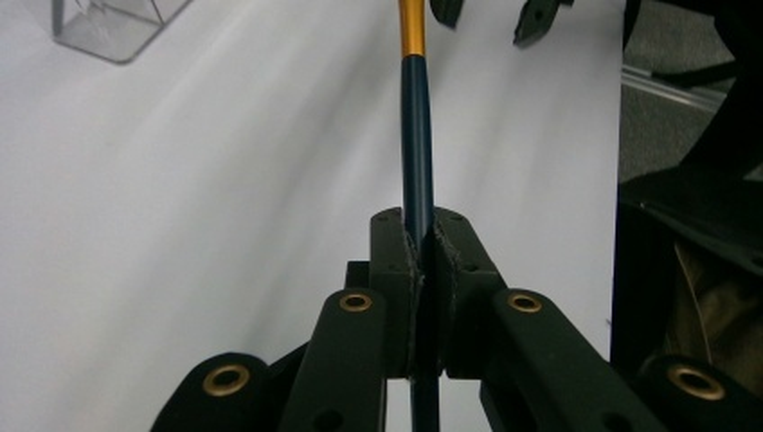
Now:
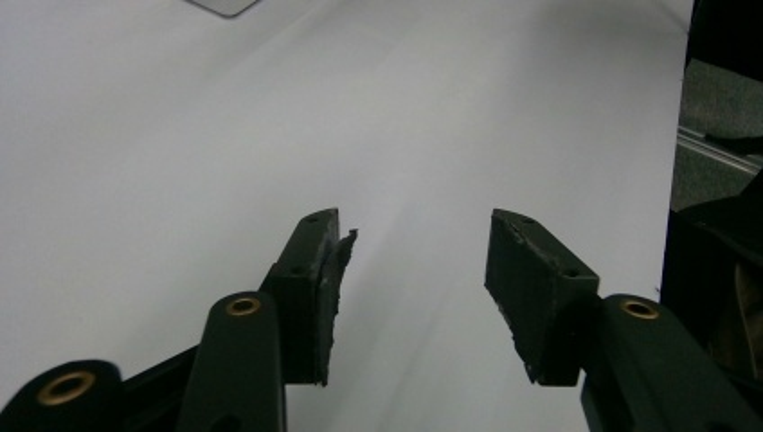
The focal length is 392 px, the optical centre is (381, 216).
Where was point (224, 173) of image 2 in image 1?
[142, 264]
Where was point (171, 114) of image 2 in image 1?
[73, 198]
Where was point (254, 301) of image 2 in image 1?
on the gripper
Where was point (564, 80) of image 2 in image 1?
[498, 89]
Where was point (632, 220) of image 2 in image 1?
[574, 245]
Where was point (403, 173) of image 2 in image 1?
[338, 231]
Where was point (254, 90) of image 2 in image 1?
[164, 154]
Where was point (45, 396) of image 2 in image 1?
on the gripper
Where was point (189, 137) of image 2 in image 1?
[98, 225]
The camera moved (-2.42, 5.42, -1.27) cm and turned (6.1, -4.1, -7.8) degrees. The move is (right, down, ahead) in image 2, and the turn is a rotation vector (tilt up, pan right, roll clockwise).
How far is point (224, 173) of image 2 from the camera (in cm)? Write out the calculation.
In image 1: (142, 264)
Lens distortion: small
Corrected for the turn = (142, 264) rotated by (-6.1, 4.1, 7.8) degrees = (169, 274)
Disparity in y = 274 - 173 = 101 px
Pixels from centre = 274 - 216 = 58 px
Depth = (focal length × move down - pixels from centre × move ahead) / disparity = (392 × 5.42 - 58 × (-1.27)) / 101 = (2124.64 - (-73.66)) / 101 = 2198.3 / 101 = 21.8 cm
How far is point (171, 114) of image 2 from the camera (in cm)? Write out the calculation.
In image 1: (73, 198)
Lens distortion: small
Corrected for the turn = (73, 198) rotated by (-6.1, 4.1, 7.8) degrees = (119, 202)
Disparity in y = 202 - 114 = 88 px
Pixels from centre = 202 - 216 = -14 px
Depth = (focal length × move down - pixels from centre × move ahead) / disparity = (392 × 5.42 - (-14) × (-1.27)) / 88 = (2124.64 - 17.78) / 88 = 2106.86 / 88 = 23.9 cm
